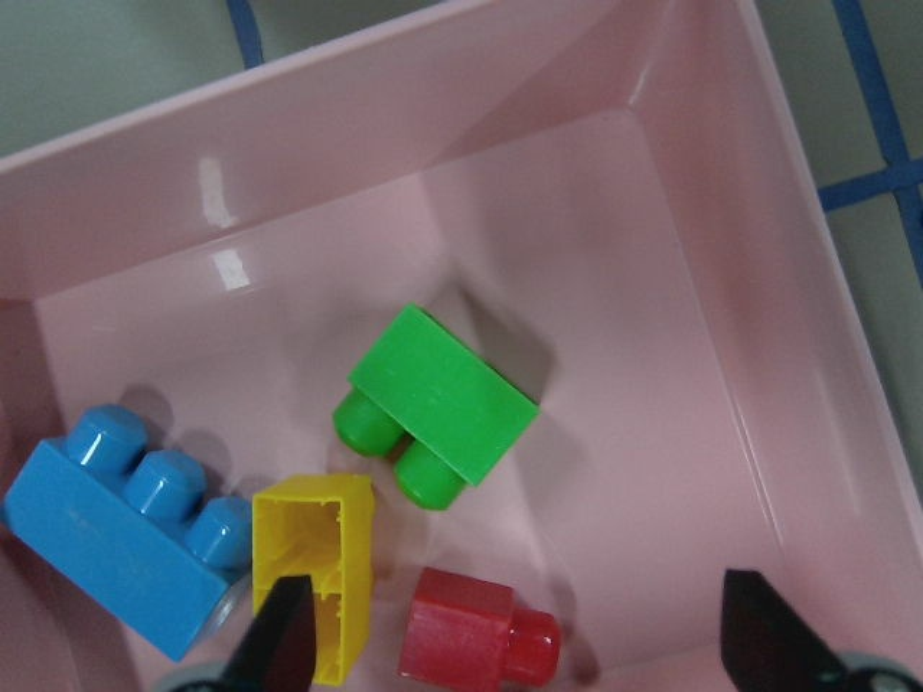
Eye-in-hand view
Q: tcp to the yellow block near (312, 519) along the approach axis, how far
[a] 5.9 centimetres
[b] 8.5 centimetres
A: b
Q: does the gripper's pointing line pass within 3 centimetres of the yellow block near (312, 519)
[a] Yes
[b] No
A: b
